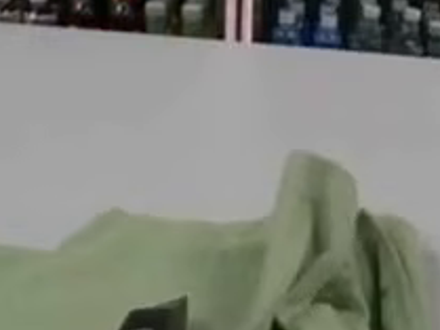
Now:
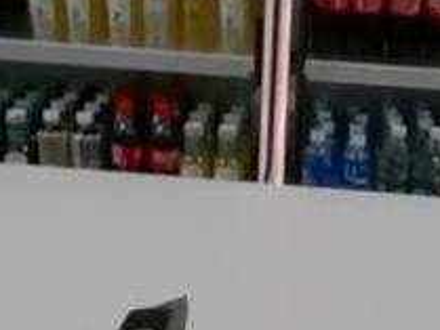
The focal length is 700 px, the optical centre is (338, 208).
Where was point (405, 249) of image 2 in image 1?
[371, 104]
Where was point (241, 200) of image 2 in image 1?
[195, 56]
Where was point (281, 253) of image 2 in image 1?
[236, 106]
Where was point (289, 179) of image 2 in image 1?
hidden
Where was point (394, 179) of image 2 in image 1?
hidden
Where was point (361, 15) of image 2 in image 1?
out of view
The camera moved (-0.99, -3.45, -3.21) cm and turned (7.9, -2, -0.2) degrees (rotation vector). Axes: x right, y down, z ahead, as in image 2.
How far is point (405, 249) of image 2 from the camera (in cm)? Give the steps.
Match in image 1: (371, 104)
Lens distortion: small
Without the rotation = (371, 104) rotated by (-7.9, 2, 0.2) degrees = (395, 201)
Disparity in y = 201 - 249 = -48 px
Pixels from centre = 201 - 208 = -7 px
Depth = (focal length * move down - pixels from centre * move ahead) / disparity = (700 * (-3.45) - (-7) * (-3.21)) / (-48) = (-2415 - 22.47) / (-48) = -2437.47 / (-48) = 50.8 cm
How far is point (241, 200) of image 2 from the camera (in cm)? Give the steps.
Match in image 1: (195, 56)
Lens distortion: small
Without the rotation = (195, 56) rotated by (-7.9, 2, 0.2) degrees = (223, 155)
Disparity in y = 155 - 200 = -45 px
Pixels from centre = 155 - 208 = -53 px
Depth = (focal length * move down - pixels from centre * move ahead) / disparity = (700 * (-3.45) - (-53) * (-3.21)) / (-45) = (-2415 - 170.13) / (-45) = -2585.13 / (-45) = 57.4 cm
